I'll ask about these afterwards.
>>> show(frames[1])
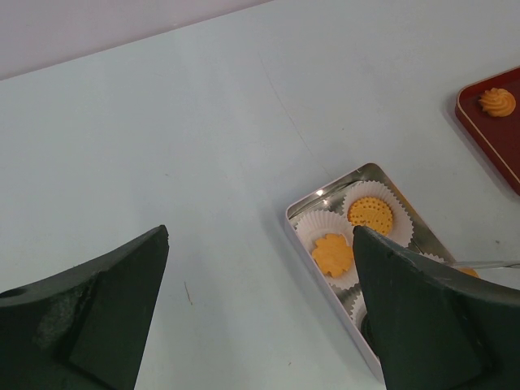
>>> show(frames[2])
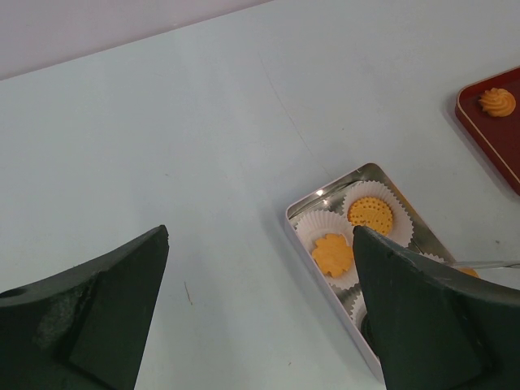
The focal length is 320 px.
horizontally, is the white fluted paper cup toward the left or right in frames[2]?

right

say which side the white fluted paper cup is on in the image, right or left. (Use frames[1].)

right

